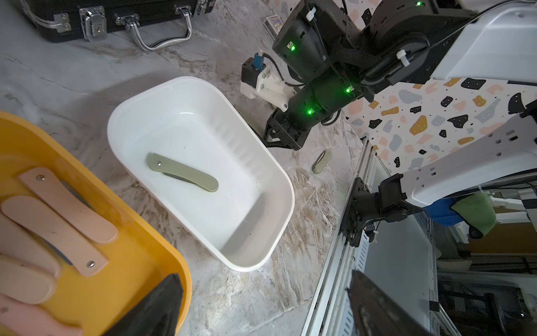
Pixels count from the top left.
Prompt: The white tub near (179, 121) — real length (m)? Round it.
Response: 0.24 metres

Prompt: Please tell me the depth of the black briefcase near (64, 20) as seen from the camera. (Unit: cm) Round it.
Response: 21 centimetres

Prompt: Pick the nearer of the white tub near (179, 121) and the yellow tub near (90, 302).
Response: the yellow tub

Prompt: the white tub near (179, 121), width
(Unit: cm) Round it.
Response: 16 centimetres

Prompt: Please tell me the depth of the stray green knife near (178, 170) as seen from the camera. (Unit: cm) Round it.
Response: 26 centimetres

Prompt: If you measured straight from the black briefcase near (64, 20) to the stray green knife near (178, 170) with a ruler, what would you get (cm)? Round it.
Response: 20 centimetres

